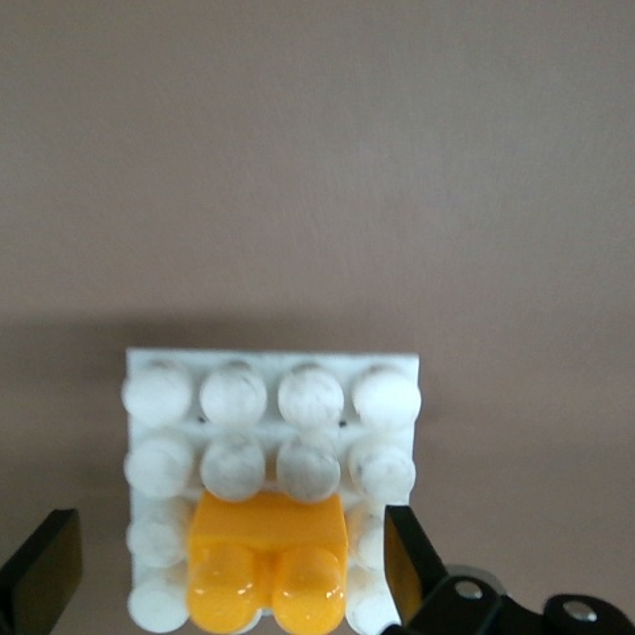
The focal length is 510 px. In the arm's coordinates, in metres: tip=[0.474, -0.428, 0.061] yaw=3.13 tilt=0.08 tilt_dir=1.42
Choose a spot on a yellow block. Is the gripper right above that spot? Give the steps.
Yellow block: at (266, 561)
Spot straight below the gripper: (242, 460)
Error right in the picture ≈ 0.009 m
Error up in the picture ≈ -0.024 m
Picture right, in the arm's axes = (cos(yaw), sin(yaw)) = (cos(3.13), sin(3.13)) = (-1.000, 0.012)
Picture up, in the arm's axes = (-sin(yaw), cos(yaw)) = (-0.012, -1.000)
Move = error right × picture right + error up × picture up = 0.009 × (-1.000, 0.012) + (-0.024) × (-0.012, -1.000) = (-0.009, 0.024) m
Goal = tip + move = (0.474, -0.428) + (-0.009, 0.024) = (0.465, -0.404) m
Length of the move = √((-0.009)² + 0.024²) = 0.026 m
Lined up (within 0.02 m)? 0.026 ≥ 0.02, so no
